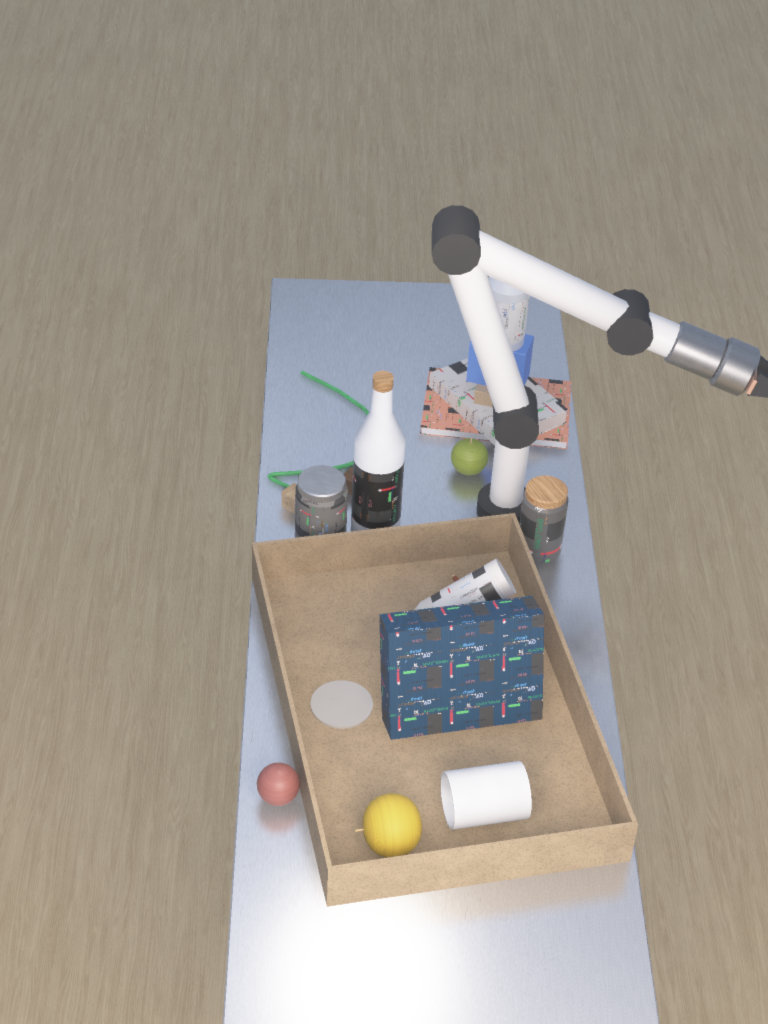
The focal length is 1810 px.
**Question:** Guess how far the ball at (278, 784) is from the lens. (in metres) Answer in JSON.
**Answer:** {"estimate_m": 2.35}

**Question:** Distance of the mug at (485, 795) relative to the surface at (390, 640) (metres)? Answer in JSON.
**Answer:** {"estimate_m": 0.24}

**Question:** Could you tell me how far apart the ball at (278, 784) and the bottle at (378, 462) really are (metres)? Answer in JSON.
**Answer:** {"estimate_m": 0.54}

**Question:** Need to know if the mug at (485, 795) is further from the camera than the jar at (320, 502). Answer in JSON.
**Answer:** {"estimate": false}

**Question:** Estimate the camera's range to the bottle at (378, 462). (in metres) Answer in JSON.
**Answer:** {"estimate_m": 2.65}

